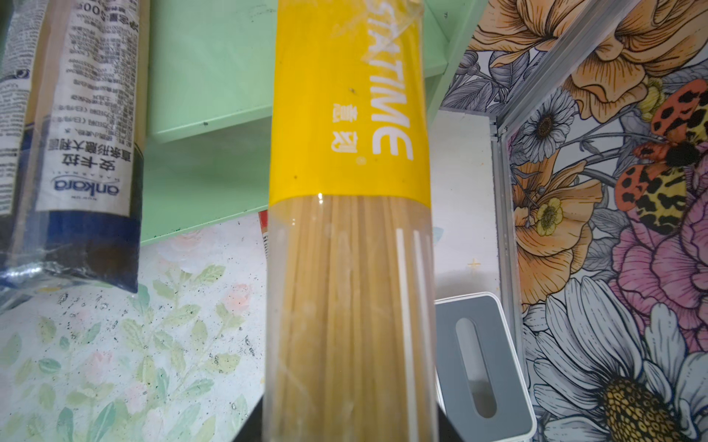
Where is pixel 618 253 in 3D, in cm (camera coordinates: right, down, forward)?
(35.0, 2.2, 31.8)

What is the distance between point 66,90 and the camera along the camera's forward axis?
0.151m

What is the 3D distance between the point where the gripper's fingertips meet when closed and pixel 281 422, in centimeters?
3.9

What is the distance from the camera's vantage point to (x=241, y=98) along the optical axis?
19.5cm

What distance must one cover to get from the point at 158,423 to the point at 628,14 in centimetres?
86.4

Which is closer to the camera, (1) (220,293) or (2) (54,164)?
(2) (54,164)

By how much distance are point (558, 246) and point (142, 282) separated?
701mm

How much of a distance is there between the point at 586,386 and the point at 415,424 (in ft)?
1.454

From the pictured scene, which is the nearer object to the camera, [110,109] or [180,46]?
[110,109]

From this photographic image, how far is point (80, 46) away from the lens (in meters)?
0.163

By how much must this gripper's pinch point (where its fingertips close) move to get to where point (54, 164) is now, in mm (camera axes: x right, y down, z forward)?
(-162, -87, 44)

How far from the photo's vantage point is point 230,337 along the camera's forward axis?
1.317ft

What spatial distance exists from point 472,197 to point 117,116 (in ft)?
1.681

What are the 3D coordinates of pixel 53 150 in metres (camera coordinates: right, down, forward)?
(-0.166, -0.045, 0.140)

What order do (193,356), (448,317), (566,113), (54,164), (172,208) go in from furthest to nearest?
(566,113), (193,356), (448,317), (172,208), (54,164)

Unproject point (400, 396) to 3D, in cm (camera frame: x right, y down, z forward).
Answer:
(1.2, 3.5, 5.8)

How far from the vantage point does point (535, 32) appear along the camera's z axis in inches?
16.35

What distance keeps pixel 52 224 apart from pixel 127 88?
9.8 centimetres

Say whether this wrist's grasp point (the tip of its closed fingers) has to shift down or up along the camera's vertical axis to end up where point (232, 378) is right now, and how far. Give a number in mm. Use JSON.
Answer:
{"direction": "down", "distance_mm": 159}

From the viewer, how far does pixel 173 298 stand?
415mm

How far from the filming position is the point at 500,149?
1.789 ft

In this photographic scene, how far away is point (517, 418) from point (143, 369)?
548mm

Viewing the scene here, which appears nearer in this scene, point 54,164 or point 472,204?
point 54,164

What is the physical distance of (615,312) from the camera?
0.315 metres

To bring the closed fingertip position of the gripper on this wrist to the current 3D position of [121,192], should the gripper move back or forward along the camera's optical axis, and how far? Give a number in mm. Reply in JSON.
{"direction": "forward", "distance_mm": 57}

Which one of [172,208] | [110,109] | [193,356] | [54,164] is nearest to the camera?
[54,164]

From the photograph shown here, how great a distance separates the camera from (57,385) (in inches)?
14.77
